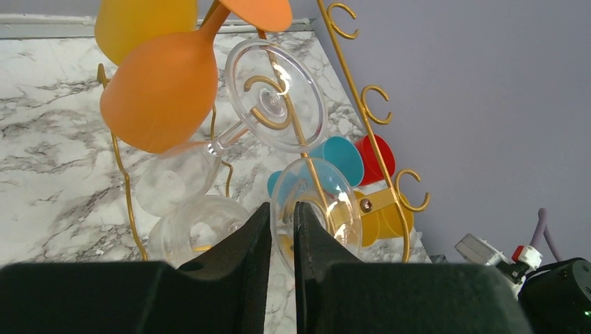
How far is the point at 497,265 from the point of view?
302 mm

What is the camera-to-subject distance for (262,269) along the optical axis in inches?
3.91

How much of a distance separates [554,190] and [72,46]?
88.1cm

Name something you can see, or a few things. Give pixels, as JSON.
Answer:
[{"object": "orange glass", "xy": [160, 97]}, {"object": "yellow glass", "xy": [143, 25]}, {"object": "wine glass", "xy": [317, 206]}]

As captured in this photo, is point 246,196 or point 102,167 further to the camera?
point 246,196

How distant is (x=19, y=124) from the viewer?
371mm

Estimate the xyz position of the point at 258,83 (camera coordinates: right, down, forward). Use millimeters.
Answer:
(-22, -48, 165)

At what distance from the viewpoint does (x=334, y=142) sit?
47.2 cm

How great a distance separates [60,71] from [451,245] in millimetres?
884

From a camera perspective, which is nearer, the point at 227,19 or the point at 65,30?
the point at 65,30

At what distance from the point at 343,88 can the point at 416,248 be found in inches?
18.08

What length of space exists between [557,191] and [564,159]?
0.07 m

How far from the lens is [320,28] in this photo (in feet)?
2.73

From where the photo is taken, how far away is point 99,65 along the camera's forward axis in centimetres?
44.6

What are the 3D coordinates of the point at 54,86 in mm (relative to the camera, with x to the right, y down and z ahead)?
(-332, -114, 406)

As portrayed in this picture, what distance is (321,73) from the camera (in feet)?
2.52

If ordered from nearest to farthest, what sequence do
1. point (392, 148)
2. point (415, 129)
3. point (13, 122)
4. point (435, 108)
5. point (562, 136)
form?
point (13, 122) < point (562, 136) < point (435, 108) < point (415, 129) < point (392, 148)

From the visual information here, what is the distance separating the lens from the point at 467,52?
620 millimetres
